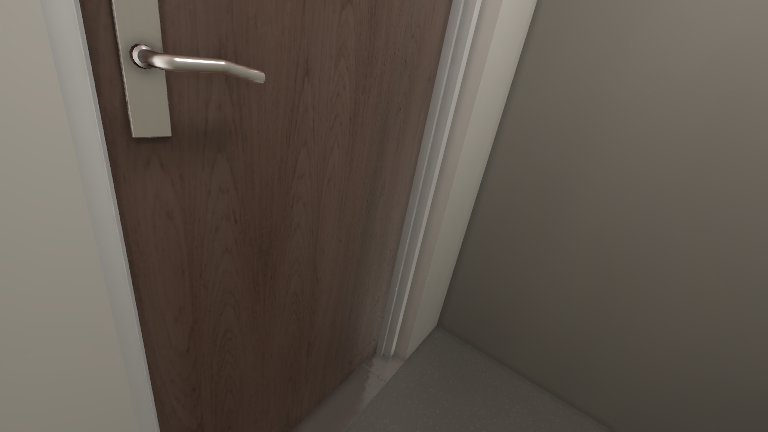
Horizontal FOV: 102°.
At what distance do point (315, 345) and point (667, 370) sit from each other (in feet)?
3.733

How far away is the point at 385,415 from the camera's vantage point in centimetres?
107.6

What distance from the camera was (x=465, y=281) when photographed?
1377 mm

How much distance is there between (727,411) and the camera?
962mm

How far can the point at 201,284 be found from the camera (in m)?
0.520

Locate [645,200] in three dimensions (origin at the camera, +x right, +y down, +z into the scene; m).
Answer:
(0.794, -0.047, 0.953)

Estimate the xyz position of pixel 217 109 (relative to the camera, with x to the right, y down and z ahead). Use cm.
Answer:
(-23.3, -14.9, 43.8)

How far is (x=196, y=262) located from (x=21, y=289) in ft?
0.811

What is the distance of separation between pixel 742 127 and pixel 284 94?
3.682 feet

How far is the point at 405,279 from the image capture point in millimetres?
1142

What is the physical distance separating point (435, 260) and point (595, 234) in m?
0.538

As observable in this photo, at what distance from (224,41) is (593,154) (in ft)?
3.467

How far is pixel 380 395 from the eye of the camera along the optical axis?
1140mm

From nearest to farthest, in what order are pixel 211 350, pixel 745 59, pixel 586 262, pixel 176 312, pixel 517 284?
pixel 176 312
pixel 211 350
pixel 745 59
pixel 586 262
pixel 517 284

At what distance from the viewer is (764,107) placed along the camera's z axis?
77.6 cm

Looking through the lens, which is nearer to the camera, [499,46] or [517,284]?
[499,46]

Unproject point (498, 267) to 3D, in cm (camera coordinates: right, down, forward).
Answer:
(46.5, 20.9, 127.4)

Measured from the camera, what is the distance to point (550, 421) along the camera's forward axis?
1.161 m

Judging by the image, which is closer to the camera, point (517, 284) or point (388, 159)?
point (388, 159)

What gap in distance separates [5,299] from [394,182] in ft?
2.514

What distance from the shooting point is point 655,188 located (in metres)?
0.933

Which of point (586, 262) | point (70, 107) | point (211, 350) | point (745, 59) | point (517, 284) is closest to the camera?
point (70, 107)

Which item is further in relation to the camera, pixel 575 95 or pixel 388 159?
pixel 575 95
